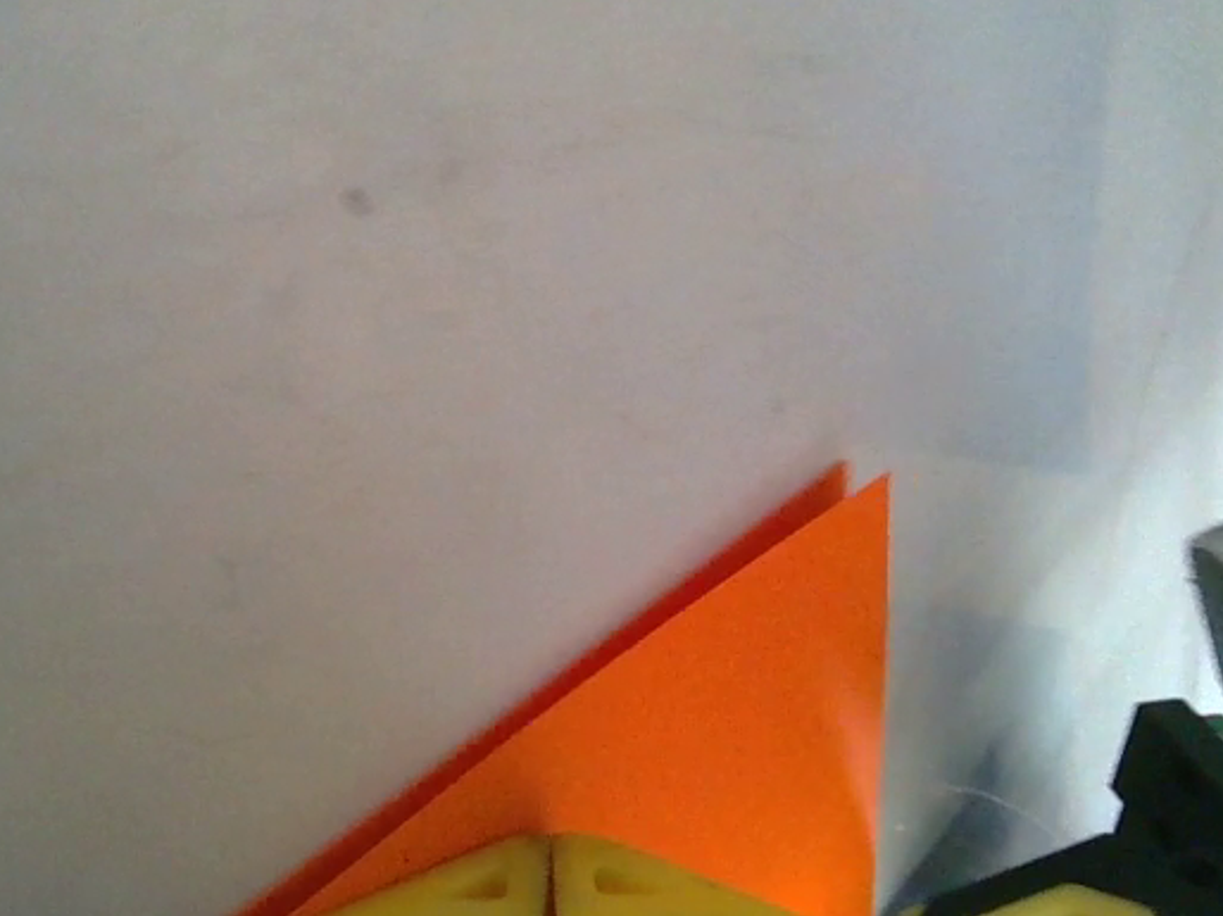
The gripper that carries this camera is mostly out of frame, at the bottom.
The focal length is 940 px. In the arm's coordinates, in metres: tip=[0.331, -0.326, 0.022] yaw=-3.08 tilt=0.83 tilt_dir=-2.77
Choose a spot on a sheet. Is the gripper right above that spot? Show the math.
Sheet: at (724, 726)
Going straight down, the gripper lands at: (523, 868)
Error right in the image ≈ 0.034 m
Error up in the image ≈ 0.005 m
Image right, in the arm's axes = (cos(yaw), sin(yaw)) = (cos(-3.08), sin(-3.08)) = (-0.998, -0.062)
Image up, in the arm's axes = (-sin(yaw), cos(yaw)) = (0.062, -0.998)
Move = error right × image right + error up × image up = 0.034 × (-0.998, -0.062) + 0.005 × (0.062, -0.998) = (-0.034, -0.007) m
Goal = tip + move = (0.331, -0.326) + (-0.034, -0.007) = (0.297, -0.333) m
Length of the move = √((-0.034)² + (-0.007)²) = 0.035 m
Lined up (within 0.02 m)? 0.035 ≥ 0.02, so no
